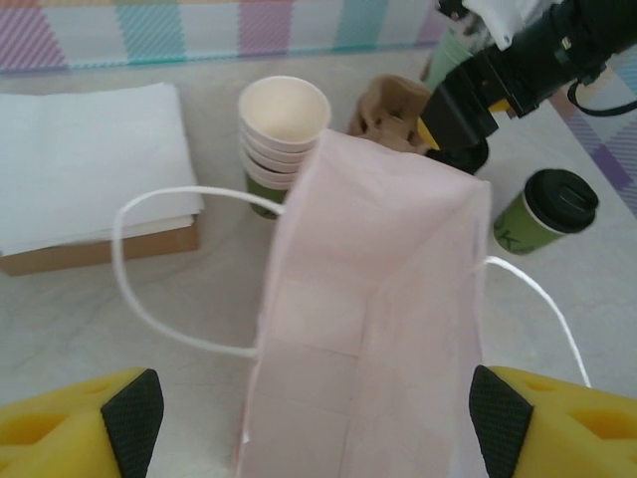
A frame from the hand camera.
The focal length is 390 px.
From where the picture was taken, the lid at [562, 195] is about 46 centimetres away.
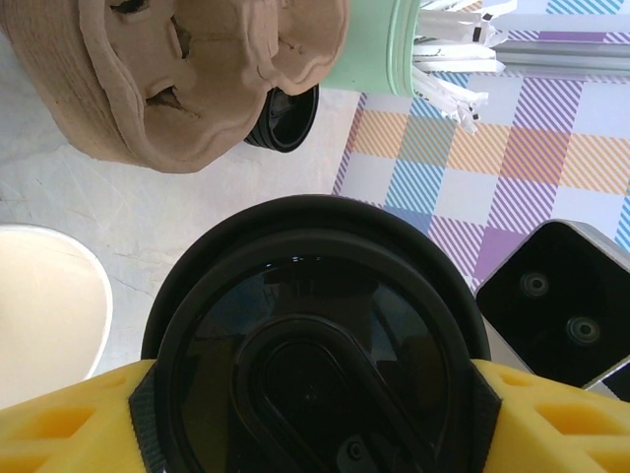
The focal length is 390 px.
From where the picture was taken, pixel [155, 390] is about 8 centimetres away.
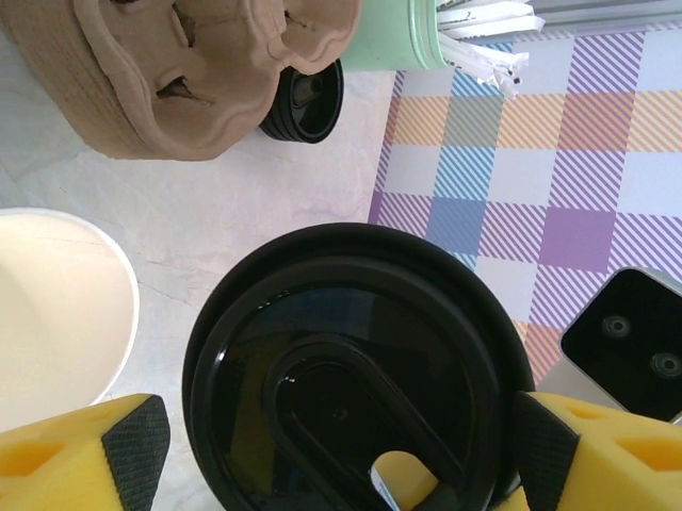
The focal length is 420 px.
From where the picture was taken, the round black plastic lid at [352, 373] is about 9 centimetres away.
